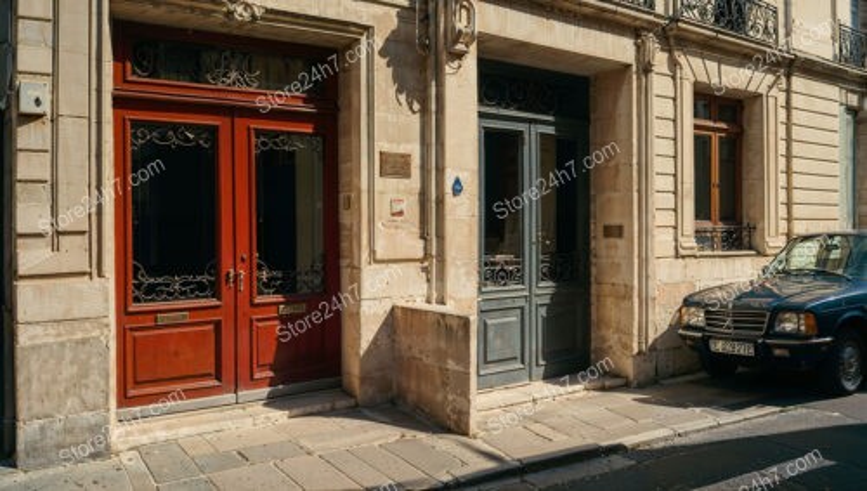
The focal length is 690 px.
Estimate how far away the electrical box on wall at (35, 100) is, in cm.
515.2
